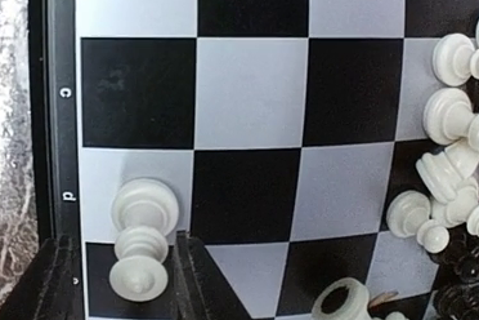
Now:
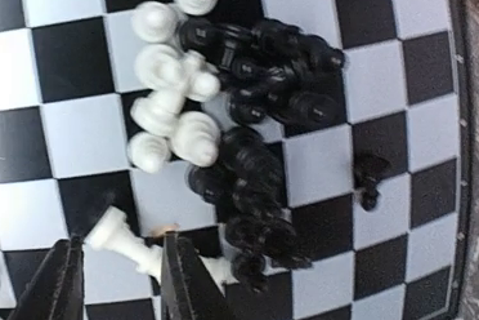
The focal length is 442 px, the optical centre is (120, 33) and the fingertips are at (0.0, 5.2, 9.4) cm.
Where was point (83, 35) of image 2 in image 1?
[370, 60]
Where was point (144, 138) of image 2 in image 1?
[413, 201]
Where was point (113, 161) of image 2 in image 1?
[364, 223]
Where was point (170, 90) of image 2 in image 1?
[474, 154]
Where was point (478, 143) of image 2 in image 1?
out of view
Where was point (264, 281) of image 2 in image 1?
out of view
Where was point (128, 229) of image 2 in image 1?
[365, 307]
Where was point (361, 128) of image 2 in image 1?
out of view
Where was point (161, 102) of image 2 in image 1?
[458, 163]
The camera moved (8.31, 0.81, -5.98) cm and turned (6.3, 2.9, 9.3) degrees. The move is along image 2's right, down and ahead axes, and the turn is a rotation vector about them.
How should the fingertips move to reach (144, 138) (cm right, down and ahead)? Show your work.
Match in image 1: (413, 201)
Lens distortion: too large to triangulate
Depth ≈ 16.8 cm
Right of the camera = (x − centre x) × depth ÷ focal length = (144 − 120) × 16.8 ÷ 442 = 0.9 cm
Down from the camera = (y − centre y) × depth ÷ focal length = (138 − 33) × 16.8 ÷ 442 = 4.0 cm
Offset = (right, down, depth) − fingertips = (0.9, 4.0, 16.8) − (0.0, 5.2, 9.4) = (0.9, -1.2, 7.4) cm
Would closing now pinch that exact spot? no
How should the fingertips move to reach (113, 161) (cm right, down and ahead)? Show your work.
Match in image 1: (364, 223)
Lens distortion: too large to triangulate
Depth ≈ 17.4 cm
Right of the camera ≈ -0.3 cm
Down from the camera ≈ 5.2 cm
Offset = (right, down, depth) − fingertips = (-0.3, 5.2, 17.4) − (0.0, 5.2, 9.4) = (-0.3, 0.0, 8.0) cm
Would closing now pinch that exact spot? no
